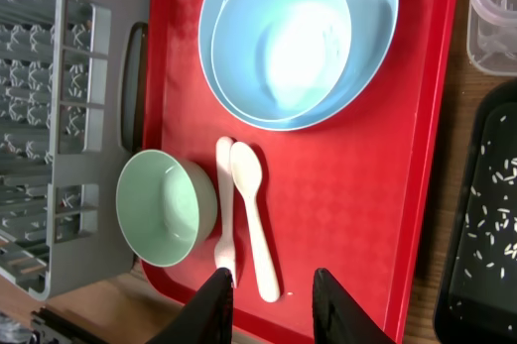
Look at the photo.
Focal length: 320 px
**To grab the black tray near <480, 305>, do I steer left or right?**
Right, I think.

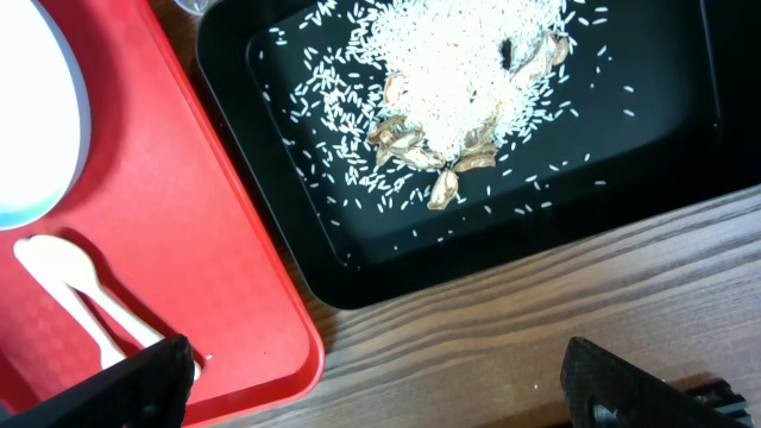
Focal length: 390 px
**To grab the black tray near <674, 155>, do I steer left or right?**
Right, I think.

